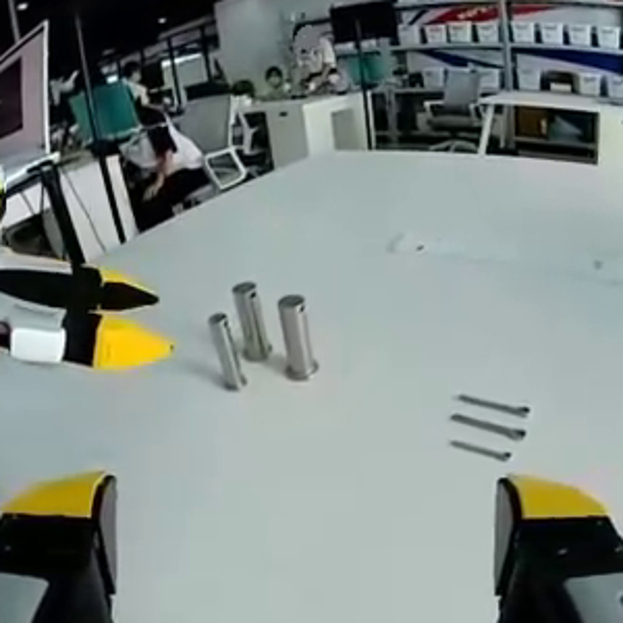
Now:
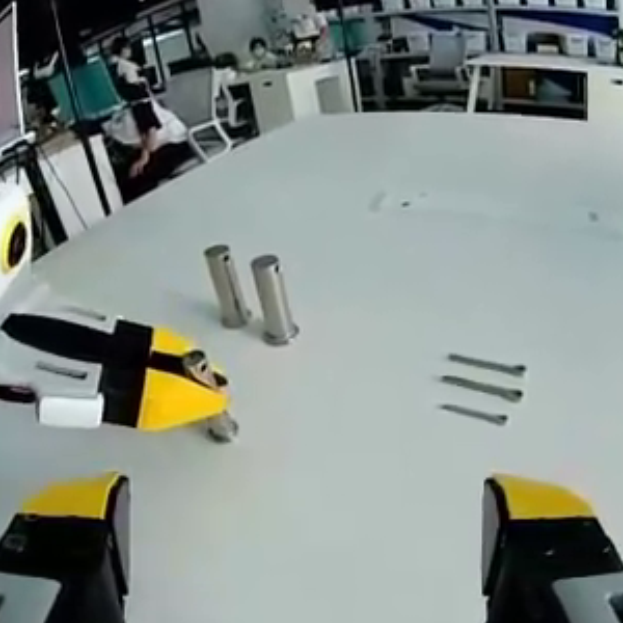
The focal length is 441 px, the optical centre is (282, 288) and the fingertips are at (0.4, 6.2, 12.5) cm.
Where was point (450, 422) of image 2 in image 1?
[458, 458]
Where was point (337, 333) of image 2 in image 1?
[354, 371]
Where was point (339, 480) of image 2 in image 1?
[353, 509]
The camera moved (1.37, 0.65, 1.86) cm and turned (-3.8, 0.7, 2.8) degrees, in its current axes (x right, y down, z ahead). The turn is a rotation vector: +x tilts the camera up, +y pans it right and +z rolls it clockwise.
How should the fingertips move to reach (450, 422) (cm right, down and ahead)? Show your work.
Match in image 1: (458, 458)
Lens distortion: too large to triangulate
Depth by eye ≈ 22.8 cm
Right of the camera ≈ 9.5 cm
Down from the camera ≈ 7.6 cm
From the fingertips = (right, down, depth) − fingertips = (9.5, 7.6, 22.8) − (0.4, 6.2, 12.5) = (9.1, 1.4, 10.3) cm
Is that point where the fingertips would close? no
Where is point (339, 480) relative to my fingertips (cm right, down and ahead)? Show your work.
Match in image 1: (353, 509)
Lens distortion: too large to triangulate
Depth by eye ≈ 21.2 cm
Right of the camera ≈ 3.0 cm
Down from the camera ≈ 10.0 cm
From the fingertips = (right, down, depth) − fingertips = (3.0, 10.0, 21.2) − (0.4, 6.2, 12.5) = (2.6, 3.8, 8.7) cm
Is that point where the fingertips would close? no
